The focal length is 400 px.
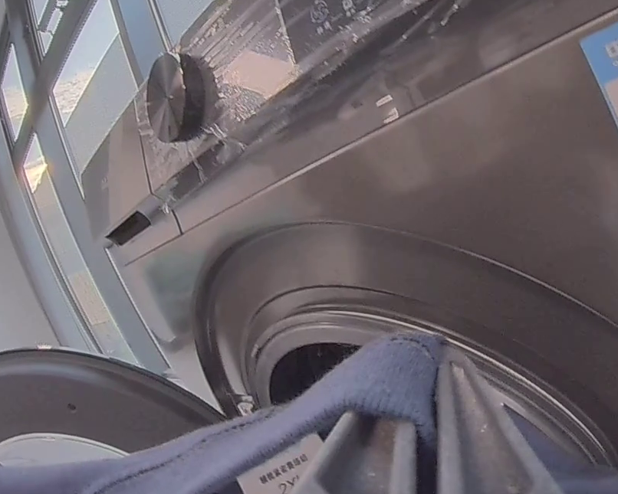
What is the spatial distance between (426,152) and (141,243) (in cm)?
32.4

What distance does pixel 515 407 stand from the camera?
0.681ft

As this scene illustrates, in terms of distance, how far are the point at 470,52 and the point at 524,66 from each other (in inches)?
0.91

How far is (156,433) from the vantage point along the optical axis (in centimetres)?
40.8

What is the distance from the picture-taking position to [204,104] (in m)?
0.250

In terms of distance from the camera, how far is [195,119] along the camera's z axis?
256 mm

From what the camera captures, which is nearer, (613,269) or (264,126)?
(613,269)

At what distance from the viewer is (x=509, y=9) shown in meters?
0.119

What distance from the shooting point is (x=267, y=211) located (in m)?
0.259

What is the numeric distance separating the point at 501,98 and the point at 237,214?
193 millimetres

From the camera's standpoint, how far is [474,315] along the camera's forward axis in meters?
0.206

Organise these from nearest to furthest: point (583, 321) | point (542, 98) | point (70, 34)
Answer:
point (542, 98), point (583, 321), point (70, 34)

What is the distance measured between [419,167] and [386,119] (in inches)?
1.09

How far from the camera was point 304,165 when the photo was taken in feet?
0.727

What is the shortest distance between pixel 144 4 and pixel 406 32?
163.4cm

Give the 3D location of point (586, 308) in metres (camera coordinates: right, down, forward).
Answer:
(0.125, 0.036, 0.160)

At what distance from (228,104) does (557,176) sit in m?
0.188

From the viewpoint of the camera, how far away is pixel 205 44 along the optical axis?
0.766 feet

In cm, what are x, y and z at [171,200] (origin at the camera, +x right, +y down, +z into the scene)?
(-11.2, -3.4, 32.6)

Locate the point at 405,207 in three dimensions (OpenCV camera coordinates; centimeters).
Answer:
(4.7, -1.9, 19.4)

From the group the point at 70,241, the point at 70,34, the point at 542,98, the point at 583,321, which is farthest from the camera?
the point at 70,241

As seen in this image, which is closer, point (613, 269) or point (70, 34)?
point (613, 269)
